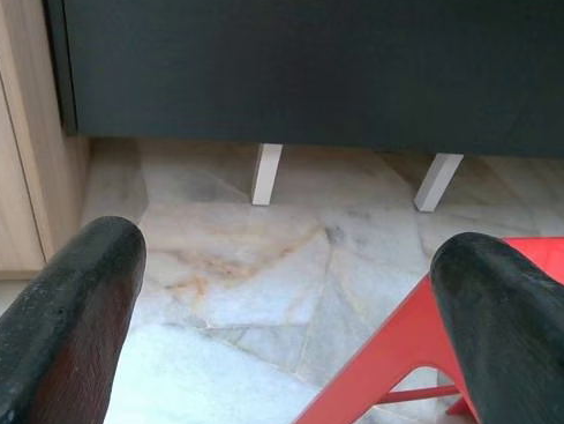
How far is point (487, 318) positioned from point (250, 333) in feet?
2.384

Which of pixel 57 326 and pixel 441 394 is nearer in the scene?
pixel 57 326

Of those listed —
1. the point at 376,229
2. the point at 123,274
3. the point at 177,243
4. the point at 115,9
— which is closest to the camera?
the point at 123,274

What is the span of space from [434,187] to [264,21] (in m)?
0.599

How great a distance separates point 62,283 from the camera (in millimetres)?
70

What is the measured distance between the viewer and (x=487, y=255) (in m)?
0.091

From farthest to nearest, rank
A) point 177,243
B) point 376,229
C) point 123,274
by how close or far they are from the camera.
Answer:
point 376,229
point 177,243
point 123,274

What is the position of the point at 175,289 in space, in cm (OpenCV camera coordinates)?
(-18.9, 13.6, 81.5)

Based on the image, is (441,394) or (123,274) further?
(441,394)

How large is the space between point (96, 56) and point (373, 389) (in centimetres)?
55.6

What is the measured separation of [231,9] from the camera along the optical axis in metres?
0.649

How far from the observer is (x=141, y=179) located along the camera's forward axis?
3.353 ft

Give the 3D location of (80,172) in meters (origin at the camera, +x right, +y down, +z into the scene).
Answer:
(-0.376, -0.073, 0.853)

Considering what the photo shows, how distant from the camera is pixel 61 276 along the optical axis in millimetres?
72

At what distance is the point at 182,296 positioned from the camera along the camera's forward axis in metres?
0.807

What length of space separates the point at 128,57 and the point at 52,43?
0.100 m

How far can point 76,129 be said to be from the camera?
0.711 metres

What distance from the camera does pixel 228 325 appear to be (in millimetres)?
782

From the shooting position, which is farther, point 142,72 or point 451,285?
point 142,72

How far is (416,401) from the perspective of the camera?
2.453ft

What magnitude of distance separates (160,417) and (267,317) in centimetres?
24.7

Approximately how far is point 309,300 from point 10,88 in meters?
0.582

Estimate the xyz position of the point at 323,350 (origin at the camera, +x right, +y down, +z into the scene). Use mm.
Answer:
(68, 232, 783)
